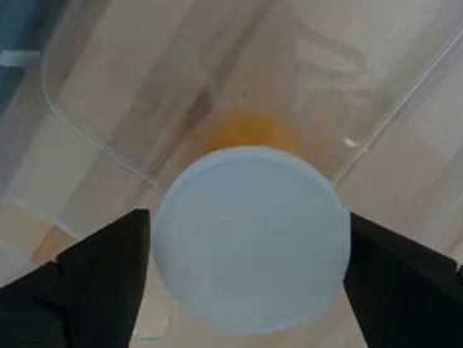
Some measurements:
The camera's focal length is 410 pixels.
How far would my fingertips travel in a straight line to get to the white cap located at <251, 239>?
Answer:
1 inch away.
